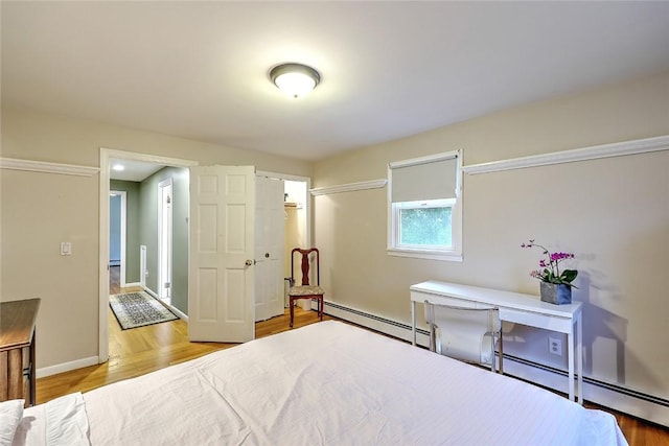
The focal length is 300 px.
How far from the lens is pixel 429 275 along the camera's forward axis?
3127 mm

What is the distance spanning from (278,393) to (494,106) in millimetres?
2598

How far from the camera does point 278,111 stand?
8.52 ft

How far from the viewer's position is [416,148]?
127 inches

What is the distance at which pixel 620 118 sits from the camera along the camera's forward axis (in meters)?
2.06

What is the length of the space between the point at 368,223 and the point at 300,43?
94.2 inches

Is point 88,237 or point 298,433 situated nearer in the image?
point 298,433

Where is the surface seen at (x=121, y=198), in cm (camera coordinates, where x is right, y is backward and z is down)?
(-440, -617, -50)

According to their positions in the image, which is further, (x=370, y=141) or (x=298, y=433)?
(x=370, y=141)

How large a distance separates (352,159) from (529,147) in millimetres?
2029

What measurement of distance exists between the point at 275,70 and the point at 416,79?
95cm

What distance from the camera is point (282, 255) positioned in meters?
4.44

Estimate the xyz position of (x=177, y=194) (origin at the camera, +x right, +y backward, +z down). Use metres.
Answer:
(-2.23, -4.23, -0.40)

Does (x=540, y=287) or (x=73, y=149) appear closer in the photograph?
(x=540, y=287)

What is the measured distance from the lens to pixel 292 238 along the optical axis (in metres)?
4.81

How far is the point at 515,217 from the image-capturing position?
8.26 ft

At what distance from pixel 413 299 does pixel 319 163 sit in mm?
2513

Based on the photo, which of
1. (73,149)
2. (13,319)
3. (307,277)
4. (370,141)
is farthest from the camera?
(307,277)

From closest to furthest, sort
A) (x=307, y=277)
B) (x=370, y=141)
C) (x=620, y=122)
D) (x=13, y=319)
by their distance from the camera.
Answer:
(x=13, y=319), (x=620, y=122), (x=370, y=141), (x=307, y=277)

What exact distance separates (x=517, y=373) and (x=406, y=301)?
1.17 m

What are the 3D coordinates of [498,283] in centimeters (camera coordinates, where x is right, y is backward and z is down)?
(144, -262, 53)

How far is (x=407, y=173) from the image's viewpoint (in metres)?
3.31

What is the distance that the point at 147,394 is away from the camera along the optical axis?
1185 mm
